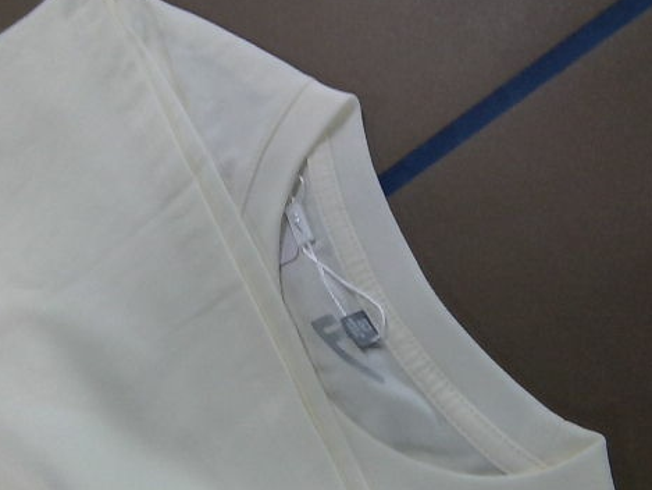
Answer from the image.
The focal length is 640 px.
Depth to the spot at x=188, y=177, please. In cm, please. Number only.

30.1

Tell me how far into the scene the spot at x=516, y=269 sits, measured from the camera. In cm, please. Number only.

24.0

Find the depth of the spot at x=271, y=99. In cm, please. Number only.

28.7

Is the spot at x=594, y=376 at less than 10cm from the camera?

no

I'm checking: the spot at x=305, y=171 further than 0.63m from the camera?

no

